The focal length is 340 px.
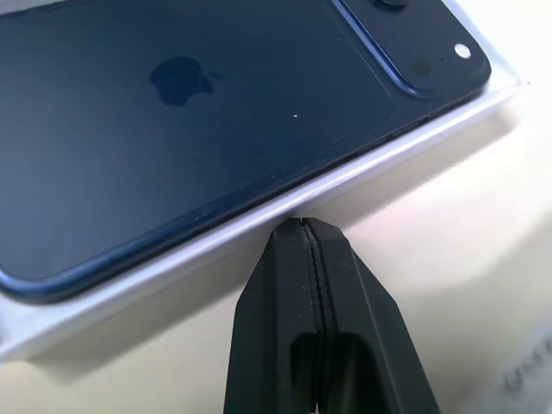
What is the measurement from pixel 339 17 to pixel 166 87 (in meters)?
0.06

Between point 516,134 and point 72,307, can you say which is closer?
point 72,307

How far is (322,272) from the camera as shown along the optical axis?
0.07 m

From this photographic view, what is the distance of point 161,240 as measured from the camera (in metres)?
0.07

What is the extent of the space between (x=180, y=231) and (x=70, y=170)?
0.096ft

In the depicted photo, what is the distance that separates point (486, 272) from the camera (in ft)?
0.37

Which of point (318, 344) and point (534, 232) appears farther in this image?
point (534, 232)

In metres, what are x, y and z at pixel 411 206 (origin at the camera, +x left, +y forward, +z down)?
(-0.047, 0.118, 0.000)

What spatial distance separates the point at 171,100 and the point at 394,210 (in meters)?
0.08

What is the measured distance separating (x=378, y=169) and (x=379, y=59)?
35 mm

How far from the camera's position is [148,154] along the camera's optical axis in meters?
0.08

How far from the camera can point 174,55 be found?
93mm

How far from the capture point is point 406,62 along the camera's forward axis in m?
0.11

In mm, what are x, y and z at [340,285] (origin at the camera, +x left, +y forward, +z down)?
(-12, 65, 15)

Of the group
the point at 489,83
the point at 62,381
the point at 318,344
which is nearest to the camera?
the point at 318,344

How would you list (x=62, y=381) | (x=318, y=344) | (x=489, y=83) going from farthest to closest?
(x=489, y=83), (x=62, y=381), (x=318, y=344)

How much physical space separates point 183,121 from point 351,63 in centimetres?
5.4

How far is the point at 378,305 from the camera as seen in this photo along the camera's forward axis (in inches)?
2.50

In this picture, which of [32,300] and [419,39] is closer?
[32,300]

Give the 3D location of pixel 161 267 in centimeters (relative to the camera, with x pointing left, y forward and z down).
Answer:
(2.6, 7.7, 1.4)

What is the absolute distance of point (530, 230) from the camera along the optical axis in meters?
0.12

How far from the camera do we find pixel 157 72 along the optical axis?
90 mm

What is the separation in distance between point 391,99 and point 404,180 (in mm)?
32
